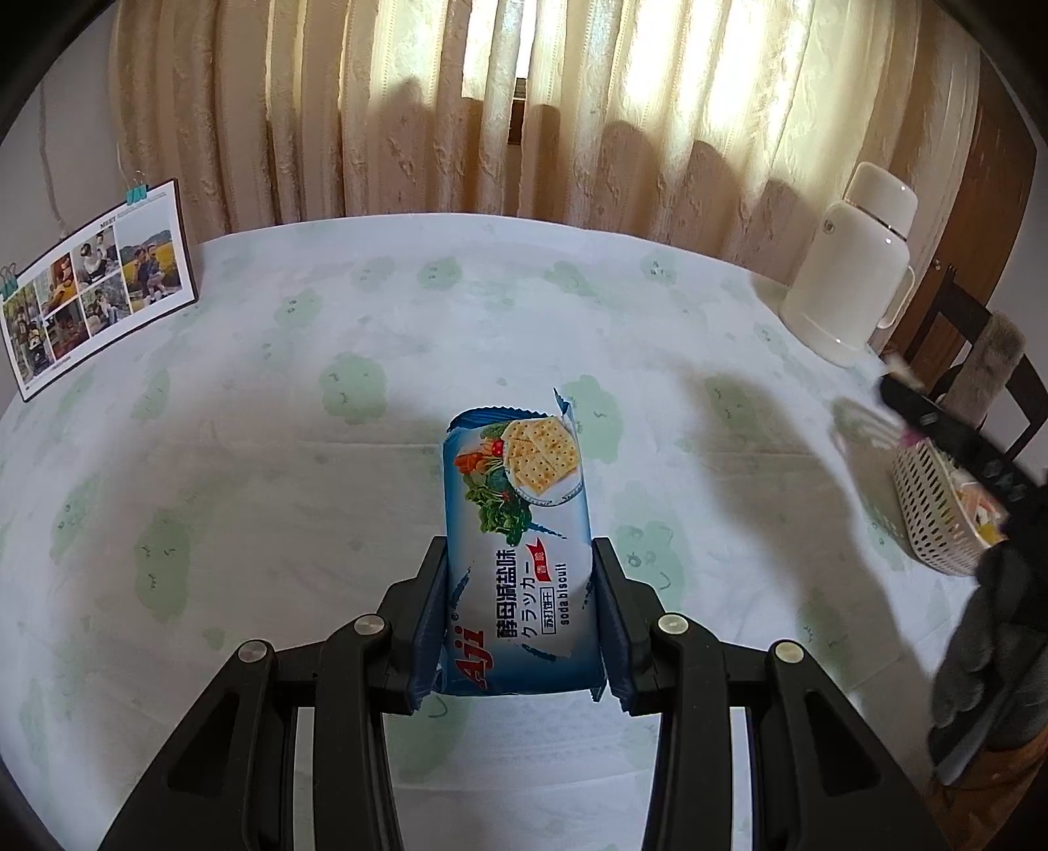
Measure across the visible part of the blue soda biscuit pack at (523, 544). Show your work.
Physical span: about 3.8 cm
Edges: (447, 544), (590, 545)
Span in pixels = sqrt((590 - 447)^2 + (545 - 544)^2) = 143 px
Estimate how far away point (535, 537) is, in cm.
10.3
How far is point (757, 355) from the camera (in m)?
0.34
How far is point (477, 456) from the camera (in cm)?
11.3
